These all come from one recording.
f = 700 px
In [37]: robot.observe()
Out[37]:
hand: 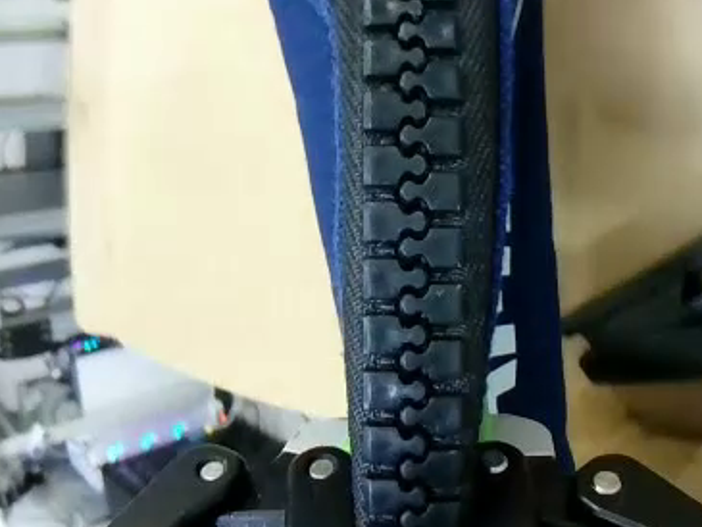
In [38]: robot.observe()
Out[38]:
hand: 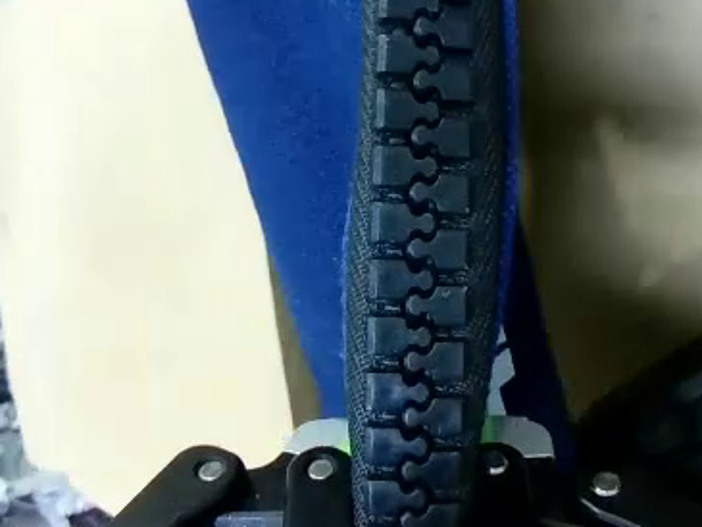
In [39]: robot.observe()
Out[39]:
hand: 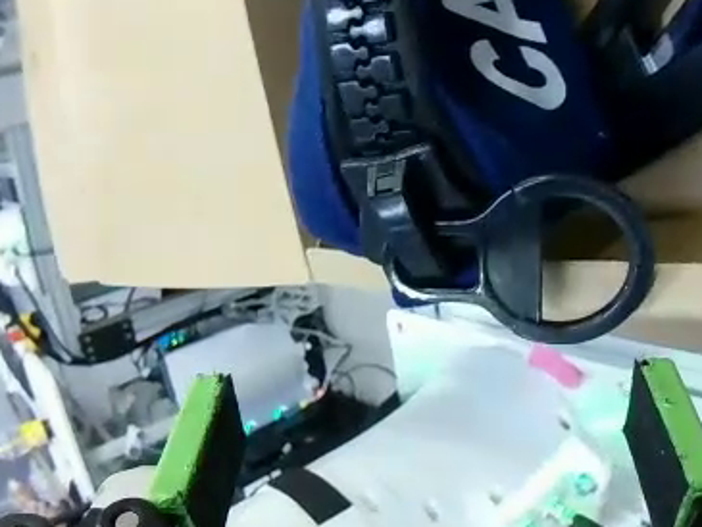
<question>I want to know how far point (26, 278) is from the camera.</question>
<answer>It's about 66.1in away.</answer>
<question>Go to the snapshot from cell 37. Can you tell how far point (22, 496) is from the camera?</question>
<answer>Roughly 74.7in.</answer>
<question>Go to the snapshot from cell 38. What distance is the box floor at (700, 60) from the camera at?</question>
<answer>I'd estimate 6.8in.</answer>
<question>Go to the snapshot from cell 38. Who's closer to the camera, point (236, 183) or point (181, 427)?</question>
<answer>It's point (236, 183).</answer>
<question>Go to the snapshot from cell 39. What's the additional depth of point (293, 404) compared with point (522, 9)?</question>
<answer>Roughly 75.7in farther from the camera.</answer>
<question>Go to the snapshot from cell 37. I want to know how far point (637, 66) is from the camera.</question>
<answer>Point (637, 66) sits about 10.0in away.</answer>
